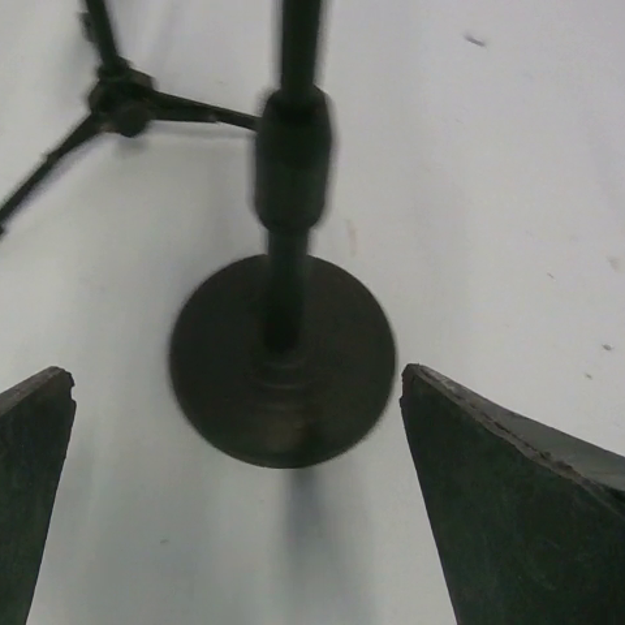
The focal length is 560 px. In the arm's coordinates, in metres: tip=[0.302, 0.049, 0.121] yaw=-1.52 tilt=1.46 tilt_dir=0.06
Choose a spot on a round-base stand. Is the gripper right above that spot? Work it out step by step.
Round-base stand: at (280, 409)
Going straight down, the gripper lands at: (250, 494)
Error right in the picture: about 0.014 m
Error up in the picture: about 0.033 m
Picture right, in the arm's axes = (cos(yaw), sin(yaw)) = (cos(-1.52), sin(-1.52)) = (0.051, -0.999)
Picture up, in the arm's axes = (-sin(yaw), cos(yaw)) = (0.999, 0.051)
Move = error right * picture right + error up * picture up = 0.014 * (0.051, -0.999) + 0.033 * (0.999, 0.051) = (0.034, -0.012) m
New position = tip + move = (0.302, 0.049) + (0.034, -0.012) = (0.336, 0.037) m
Length of the move = sqrt(0.034^2 + (-0.012)^2) = 0.036 m
Lined up (within 0.02 m)? 0.036 >= 0.02, so no
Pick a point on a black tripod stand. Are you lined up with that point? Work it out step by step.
Black tripod stand: at (128, 104)
Going straight down, the gripper lands at: (250, 494)
Error right in the picture: about -0.067 m
Error up in the picture: about 0.209 m
Picture right, in the arm's axes = (cos(yaw), sin(yaw)) = (cos(-1.52), sin(-1.52)) = (0.051, -0.999)
Picture up, in the arm's axes = (-sin(yaw), cos(yaw)) = (0.999, 0.051)
Move = error right * picture right + error up * picture up = -0.067 * (0.051, -0.999) + 0.209 * (0.999, 0.051) = (0.205, 0.078) m
New position = tip + move = (0.302, 0.049) + (0.205, 0.078) = (0.507, 0.127) m
Length of the move = sqrt(0.205^2 + 0.078^2) = 0.219 m
Lined up (within 0.02 m)? 0.219 >= 0.02, so no
